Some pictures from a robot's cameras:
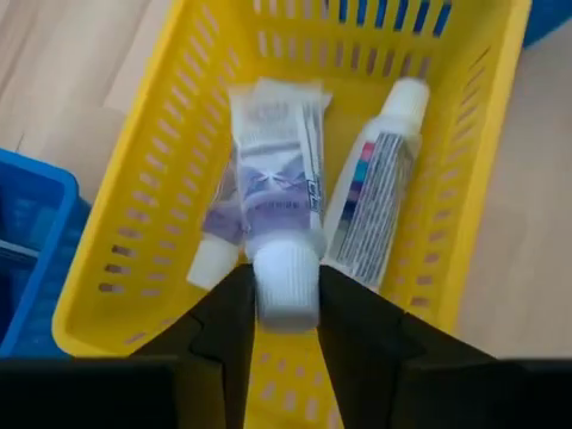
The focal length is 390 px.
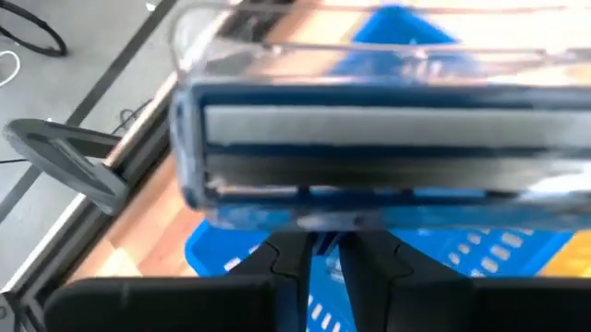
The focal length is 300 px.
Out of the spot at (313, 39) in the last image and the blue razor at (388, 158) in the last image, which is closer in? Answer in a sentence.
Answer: Between the spot at (313, 39) in the last image and the blue razor at (388, 158) in the last image, the one more in the foreground is the blue razor at (388, 158) in the last image.
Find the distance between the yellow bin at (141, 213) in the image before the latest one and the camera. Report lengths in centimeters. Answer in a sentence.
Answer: The depth of the yellow bin at (141, 213) in the image before the latest one is 13.7 centimetres.
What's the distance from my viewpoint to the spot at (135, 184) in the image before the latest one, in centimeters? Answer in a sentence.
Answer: The distance between the camera and the spot at (135, 184) in the image before the latest one comes out to 13.1 centimetres.
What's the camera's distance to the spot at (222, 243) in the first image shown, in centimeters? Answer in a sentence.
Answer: From the lens, the spot at (222, 243) in the first image shown is about 14.9 centimetres away.
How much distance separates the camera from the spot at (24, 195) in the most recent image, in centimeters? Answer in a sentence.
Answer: The z-distance from the camera to the spot at (24, 195) in the most recent image is 126.4 centimetres.
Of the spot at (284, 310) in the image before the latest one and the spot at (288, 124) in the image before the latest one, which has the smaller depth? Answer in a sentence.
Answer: In the depth comparison of the spot at (284, 310) in the image before the latest one and the spot at (288, 124) in the image before the latest one, the closer one is the spot at (284, 310) in the image before the latest one.
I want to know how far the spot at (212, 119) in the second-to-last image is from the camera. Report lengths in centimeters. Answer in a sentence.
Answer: The distance between the lens and the spot at (212, 119) in the second-to-last image is 16.8 centimetres.
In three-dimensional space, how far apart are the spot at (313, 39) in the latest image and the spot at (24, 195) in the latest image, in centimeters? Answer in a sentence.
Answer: Going straight from the spot at (313, 39) in the latest image to the spot at (24, 195) in the latest image covers 160.4 centimetres.
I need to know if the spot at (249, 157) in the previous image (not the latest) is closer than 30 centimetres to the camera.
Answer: Yes
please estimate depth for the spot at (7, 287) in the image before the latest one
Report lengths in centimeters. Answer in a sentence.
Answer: The spot at (7, 287) in the image before the latest one appears at a camera distance of 17.4 centimetres.
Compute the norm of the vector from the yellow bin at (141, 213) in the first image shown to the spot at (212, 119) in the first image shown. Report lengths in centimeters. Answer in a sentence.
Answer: The distance from the yellow bin at (141, 213) in the first image shown to the spot at (212, 119) in the first image shown is 5.5 centimetres.
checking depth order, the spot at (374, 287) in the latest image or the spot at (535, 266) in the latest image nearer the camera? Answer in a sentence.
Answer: Of the spot at (374, 287) in the latest image and the spot at (535, 266) in the latest image, the lower depth value goes to the spot at (374, 287) in the latest image.
